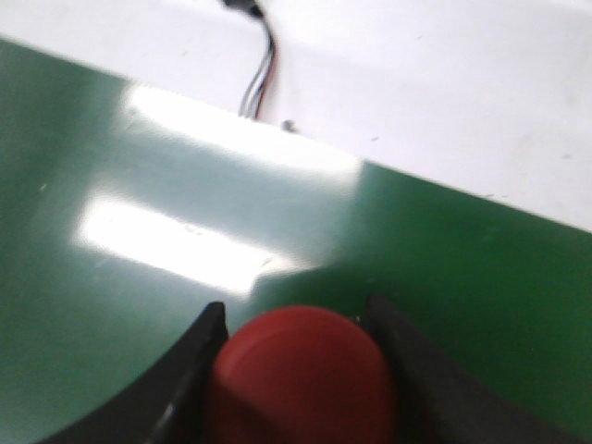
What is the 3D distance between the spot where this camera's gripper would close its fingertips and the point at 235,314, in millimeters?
67

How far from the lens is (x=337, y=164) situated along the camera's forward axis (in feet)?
0.610

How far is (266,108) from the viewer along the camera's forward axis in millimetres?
259

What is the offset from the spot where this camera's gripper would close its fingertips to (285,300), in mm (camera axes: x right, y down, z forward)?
(-6, 3, 62)

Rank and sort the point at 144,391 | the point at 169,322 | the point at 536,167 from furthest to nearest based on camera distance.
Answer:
the point at 536,167
the point at 169,322
the point at 144,391

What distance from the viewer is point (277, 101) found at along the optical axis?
0.261 meters

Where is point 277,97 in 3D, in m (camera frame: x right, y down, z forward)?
(-0.012, -0.066, 0.261)

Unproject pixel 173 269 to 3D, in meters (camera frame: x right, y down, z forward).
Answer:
(-0.050, 0.023, 0.181)

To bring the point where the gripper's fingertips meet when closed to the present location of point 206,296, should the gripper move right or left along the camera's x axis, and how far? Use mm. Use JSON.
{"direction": "left", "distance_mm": 37}

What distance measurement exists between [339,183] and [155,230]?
0.252 feet

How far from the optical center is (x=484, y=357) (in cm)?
17.4

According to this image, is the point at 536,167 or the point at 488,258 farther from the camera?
the point at 536,167

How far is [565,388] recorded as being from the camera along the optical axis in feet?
0.562

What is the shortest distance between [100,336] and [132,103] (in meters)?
0.095

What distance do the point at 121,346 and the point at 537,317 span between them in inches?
6.31

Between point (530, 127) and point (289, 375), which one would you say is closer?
point (289, 375)

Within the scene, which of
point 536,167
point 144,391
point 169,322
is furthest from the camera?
point 536,167

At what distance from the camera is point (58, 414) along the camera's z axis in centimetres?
17.2

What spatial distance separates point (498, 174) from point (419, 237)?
0.329 ft

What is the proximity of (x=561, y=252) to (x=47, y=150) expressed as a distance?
8.27 inches

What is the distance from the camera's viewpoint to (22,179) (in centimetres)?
18.6

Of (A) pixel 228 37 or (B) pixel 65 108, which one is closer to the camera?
(B) pixel 65 108

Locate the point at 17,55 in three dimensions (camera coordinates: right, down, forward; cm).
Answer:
(-12.0, -6.7, 19.4)

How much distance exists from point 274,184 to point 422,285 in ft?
0.234

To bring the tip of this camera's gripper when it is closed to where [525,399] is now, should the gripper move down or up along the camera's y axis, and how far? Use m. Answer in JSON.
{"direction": "down", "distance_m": 0.038}

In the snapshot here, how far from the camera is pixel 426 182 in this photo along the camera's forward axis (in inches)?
7.22

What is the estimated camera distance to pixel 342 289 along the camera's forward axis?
0.179 meters
